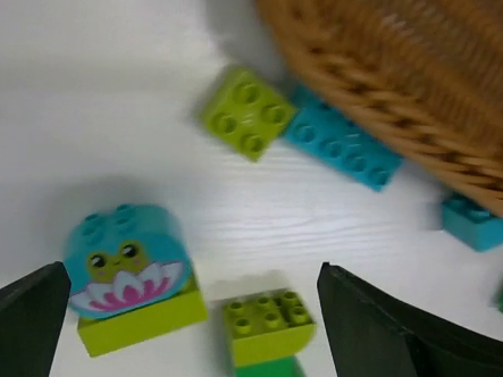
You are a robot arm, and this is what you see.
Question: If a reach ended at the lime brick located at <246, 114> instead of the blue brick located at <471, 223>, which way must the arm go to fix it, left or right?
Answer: right

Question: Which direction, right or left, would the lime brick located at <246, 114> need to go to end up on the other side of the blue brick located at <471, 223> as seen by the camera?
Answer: right

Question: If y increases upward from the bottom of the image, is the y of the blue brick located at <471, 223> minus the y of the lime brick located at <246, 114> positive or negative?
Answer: negative

